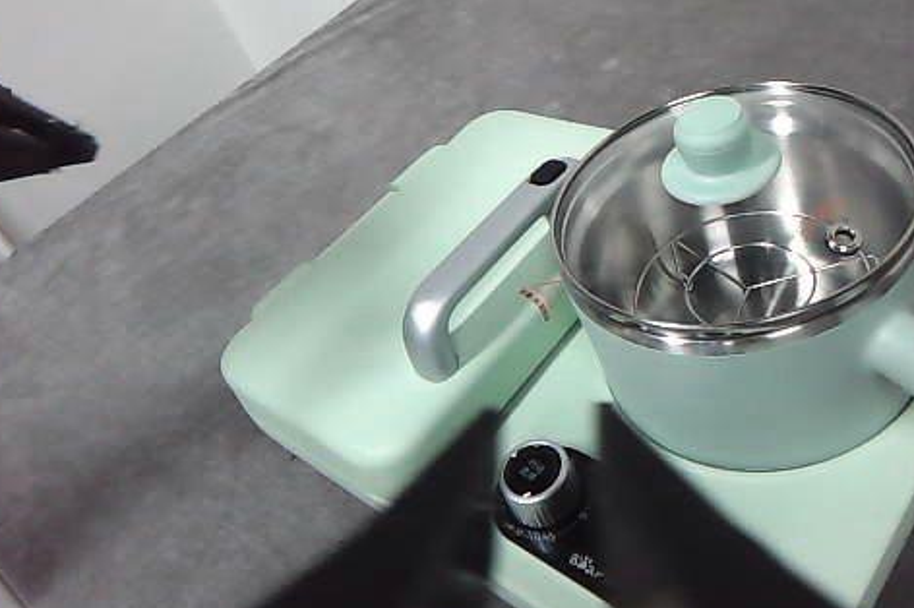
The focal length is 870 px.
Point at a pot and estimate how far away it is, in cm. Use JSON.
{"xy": [742, 233], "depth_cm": 36.1}
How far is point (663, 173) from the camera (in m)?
0.368
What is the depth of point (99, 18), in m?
1.435
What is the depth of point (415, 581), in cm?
7.8
